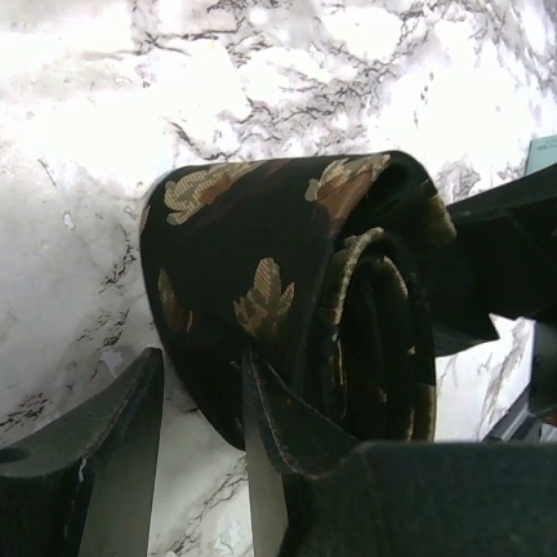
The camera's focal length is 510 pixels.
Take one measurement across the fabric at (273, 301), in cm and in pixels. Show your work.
True size ≈ 8.5 cm
Endpoints: (151, 307), (425, 295)
Size in the image = sqrt((425 - 151)^2 + (307 - 295)^2) = 274 px
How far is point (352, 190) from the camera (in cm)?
11.8
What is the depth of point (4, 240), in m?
0.13
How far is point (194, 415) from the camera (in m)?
0.18
